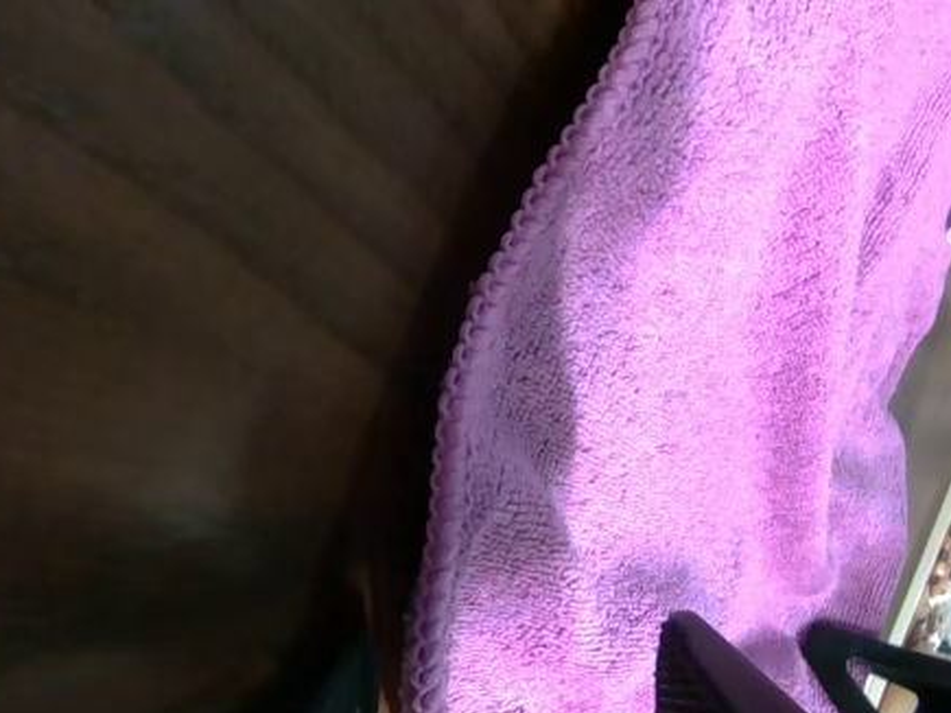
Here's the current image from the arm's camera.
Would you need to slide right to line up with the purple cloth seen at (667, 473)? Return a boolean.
True
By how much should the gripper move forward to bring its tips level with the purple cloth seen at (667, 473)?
About 1.9 in
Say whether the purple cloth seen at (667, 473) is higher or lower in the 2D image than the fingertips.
Higher
